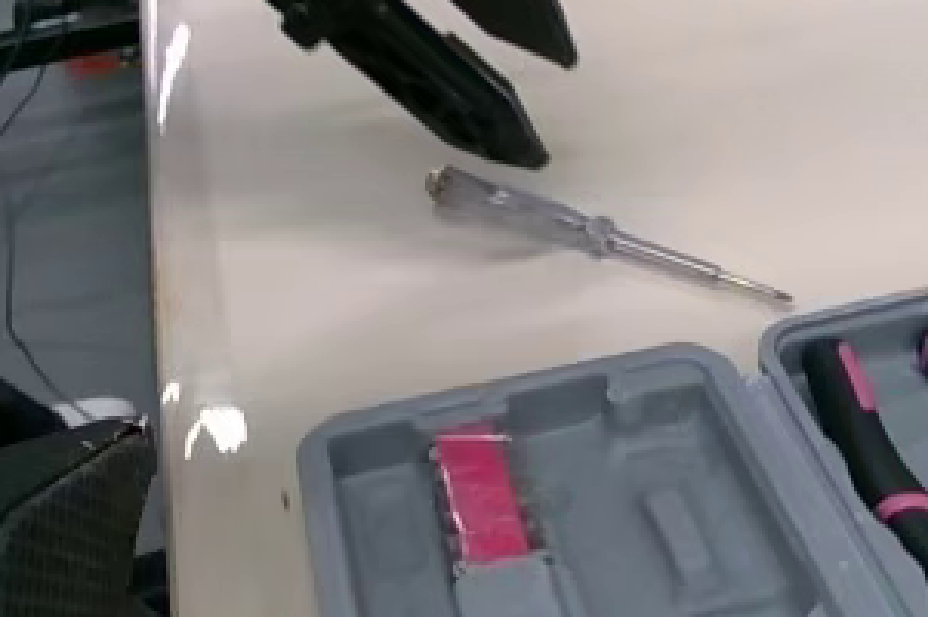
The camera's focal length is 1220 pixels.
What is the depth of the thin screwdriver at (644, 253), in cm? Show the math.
True size ≈ 12.8 cm
Edge pixels: (426, 181), (792, 303)
Size in pixels = √((792 − 426)² + (303 − 181)²) = 386 px
Depth = focal length × true size / size in pixels = 1220 × 12.8 / 386 = 40.5 cm
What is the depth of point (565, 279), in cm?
38.7
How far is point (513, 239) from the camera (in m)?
0.404
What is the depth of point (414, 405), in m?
0.325
